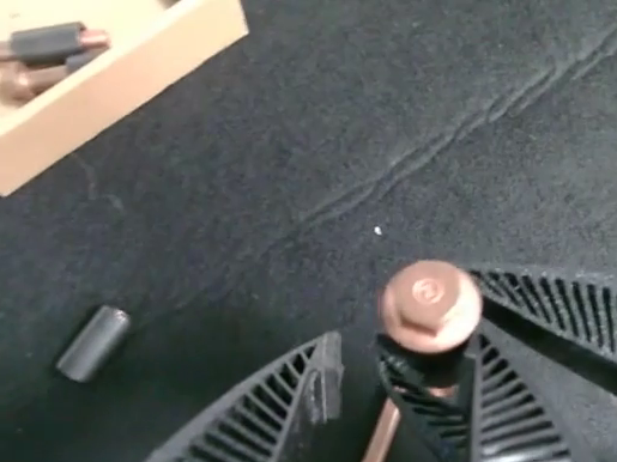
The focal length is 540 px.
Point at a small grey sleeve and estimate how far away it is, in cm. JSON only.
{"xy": [94, 342], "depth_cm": 25.3}
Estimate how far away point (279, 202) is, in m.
0.281
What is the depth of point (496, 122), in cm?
29.2
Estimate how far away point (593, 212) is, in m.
0.284
